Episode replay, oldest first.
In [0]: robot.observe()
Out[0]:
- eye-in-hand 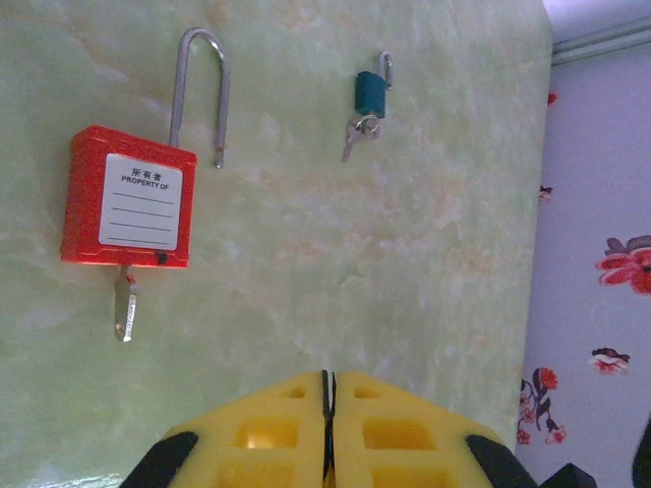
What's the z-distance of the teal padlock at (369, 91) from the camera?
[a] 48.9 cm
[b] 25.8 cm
b
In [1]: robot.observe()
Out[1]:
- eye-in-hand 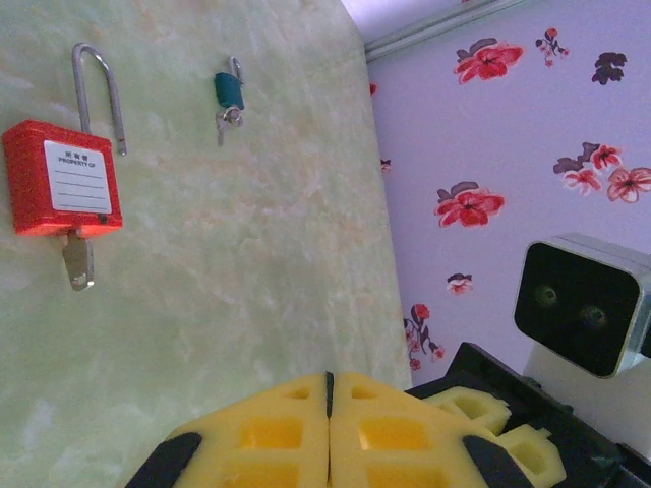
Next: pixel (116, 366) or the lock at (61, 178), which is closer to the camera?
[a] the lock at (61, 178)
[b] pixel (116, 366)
a
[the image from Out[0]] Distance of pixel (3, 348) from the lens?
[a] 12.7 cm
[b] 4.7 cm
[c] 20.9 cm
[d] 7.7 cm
a
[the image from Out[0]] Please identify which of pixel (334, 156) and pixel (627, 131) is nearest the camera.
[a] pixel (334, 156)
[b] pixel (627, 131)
a
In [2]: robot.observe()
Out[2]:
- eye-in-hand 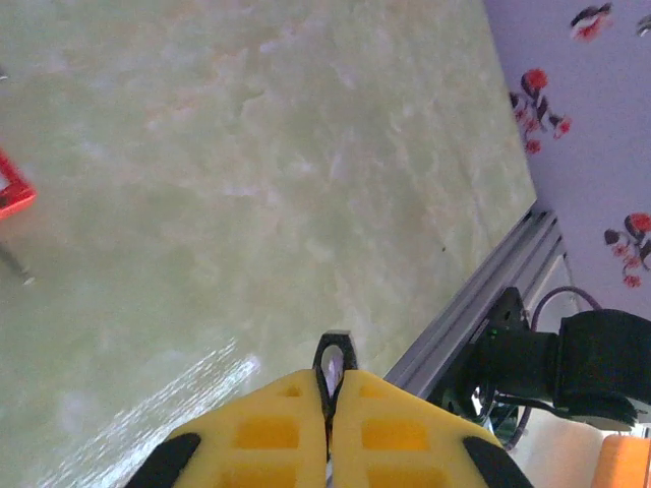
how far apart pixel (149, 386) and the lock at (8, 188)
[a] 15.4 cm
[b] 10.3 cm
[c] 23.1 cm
b
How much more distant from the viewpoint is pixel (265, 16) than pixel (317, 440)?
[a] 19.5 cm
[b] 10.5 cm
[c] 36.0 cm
a
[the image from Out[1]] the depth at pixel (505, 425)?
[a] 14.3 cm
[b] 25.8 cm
a
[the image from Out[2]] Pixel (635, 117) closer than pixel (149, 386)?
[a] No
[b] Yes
a
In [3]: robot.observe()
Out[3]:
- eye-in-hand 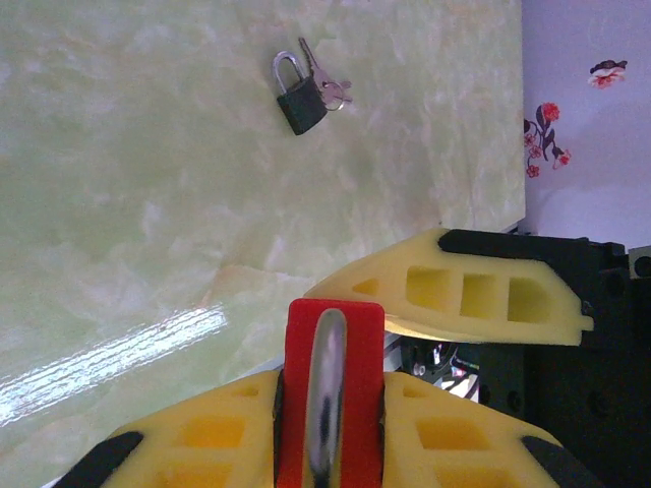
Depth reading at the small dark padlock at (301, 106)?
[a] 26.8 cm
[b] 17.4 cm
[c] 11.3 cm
a
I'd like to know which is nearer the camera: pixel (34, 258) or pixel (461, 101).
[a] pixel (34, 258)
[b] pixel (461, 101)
a
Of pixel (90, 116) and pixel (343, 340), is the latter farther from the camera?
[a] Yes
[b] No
b
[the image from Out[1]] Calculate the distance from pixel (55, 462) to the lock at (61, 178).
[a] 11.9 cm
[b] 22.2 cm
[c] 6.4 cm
a
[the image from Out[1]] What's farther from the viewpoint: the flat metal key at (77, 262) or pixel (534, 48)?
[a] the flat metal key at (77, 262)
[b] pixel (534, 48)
b
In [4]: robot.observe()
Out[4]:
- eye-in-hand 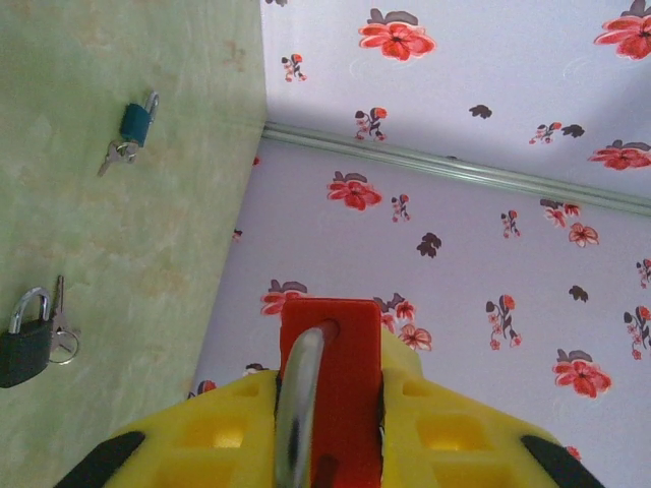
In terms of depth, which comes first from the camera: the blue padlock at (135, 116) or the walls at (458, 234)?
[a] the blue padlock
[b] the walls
a
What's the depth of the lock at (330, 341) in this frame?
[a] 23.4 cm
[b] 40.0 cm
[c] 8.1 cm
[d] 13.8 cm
c
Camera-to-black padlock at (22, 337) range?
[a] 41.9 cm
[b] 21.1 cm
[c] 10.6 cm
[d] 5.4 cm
b
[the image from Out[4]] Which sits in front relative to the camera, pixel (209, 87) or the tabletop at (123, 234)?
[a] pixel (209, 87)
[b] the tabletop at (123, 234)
b
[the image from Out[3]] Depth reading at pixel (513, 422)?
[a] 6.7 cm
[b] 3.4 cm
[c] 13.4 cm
a
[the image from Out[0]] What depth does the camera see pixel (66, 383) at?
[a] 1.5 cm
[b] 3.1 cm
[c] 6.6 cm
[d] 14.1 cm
d
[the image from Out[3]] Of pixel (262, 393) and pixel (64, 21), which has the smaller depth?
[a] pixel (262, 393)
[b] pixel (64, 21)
a
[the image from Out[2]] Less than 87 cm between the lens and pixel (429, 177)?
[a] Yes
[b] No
a
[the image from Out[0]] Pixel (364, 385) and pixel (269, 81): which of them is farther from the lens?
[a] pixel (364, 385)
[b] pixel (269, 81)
b
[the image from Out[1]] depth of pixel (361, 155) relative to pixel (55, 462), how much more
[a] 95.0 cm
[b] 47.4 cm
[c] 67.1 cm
b
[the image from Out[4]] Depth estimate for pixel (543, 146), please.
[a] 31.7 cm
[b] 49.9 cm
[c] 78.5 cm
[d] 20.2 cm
c
